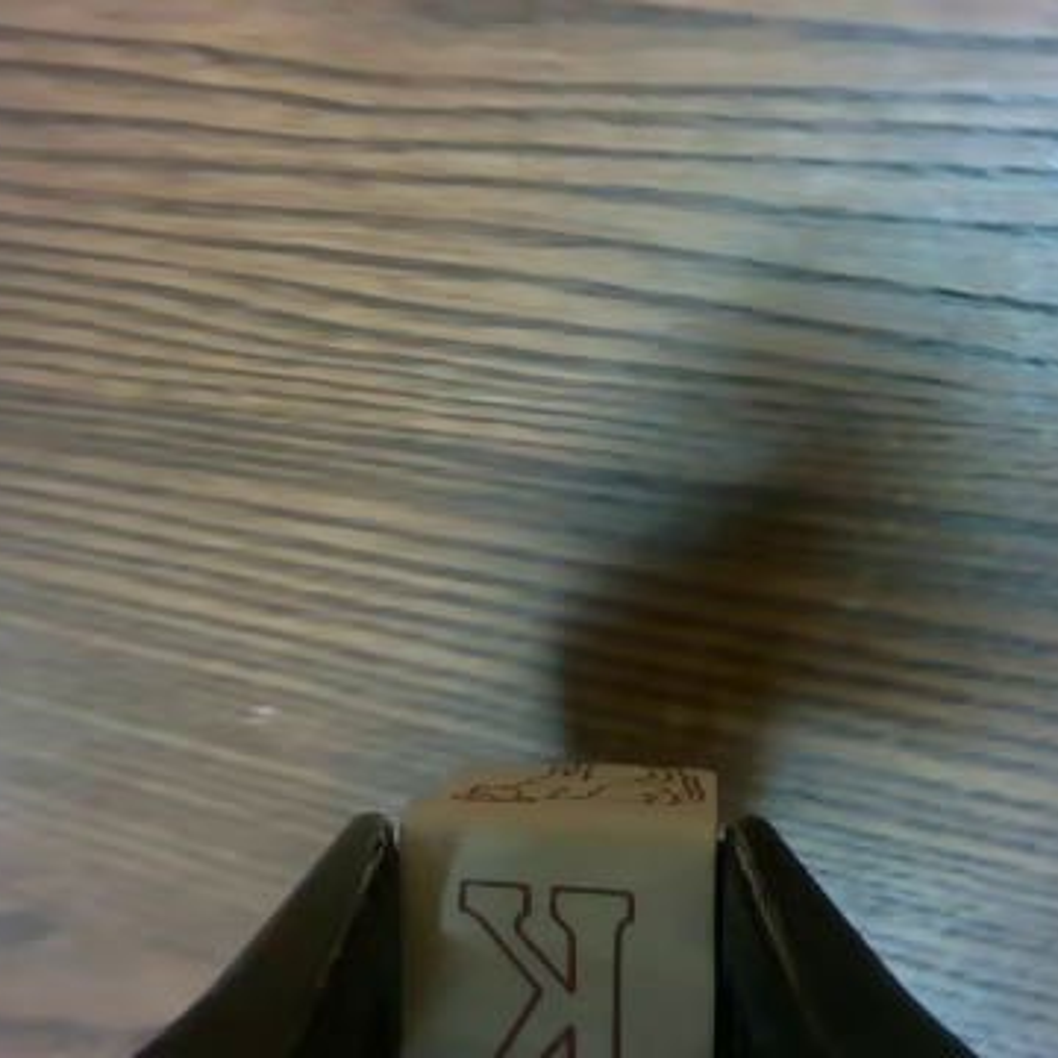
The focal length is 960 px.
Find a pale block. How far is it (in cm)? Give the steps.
Position in the image: (553, 850)
Opposite edges: (404, 911), (712, 911)
Apparent span = 712 - 404 = 308 px
Real span ≈ 2.8 cm
Distance from the camera = focal length × real span / apparent span = 960 × 2.8 / 308 = 8.7 cm
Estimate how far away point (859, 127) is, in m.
0.117
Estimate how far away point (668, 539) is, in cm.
12.9
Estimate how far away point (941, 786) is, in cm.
12.2
